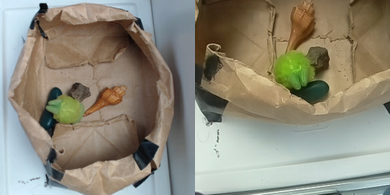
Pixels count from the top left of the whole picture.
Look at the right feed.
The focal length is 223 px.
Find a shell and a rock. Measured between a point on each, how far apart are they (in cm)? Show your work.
Shell: pixel (302, 21), depth ≈ 27.3 cm
Rock: pixel (319, 57), depth ≈ 27.0 cm
Gap in the image plane ≈ 5.1 cm
Depth gap = 27.3 - 27.0 = 0.3 cm
Straight-line distance = √(gap in the image plane² + depth gap²) = √(5.1² + 0.3²) = 5.1 cm
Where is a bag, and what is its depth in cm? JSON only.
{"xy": [245, 91], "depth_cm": 16.2}
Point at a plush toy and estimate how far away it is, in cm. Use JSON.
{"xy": [294, 68], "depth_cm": 23.3}
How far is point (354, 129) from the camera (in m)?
0.289
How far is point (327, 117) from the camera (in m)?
0.165
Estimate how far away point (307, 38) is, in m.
0.298
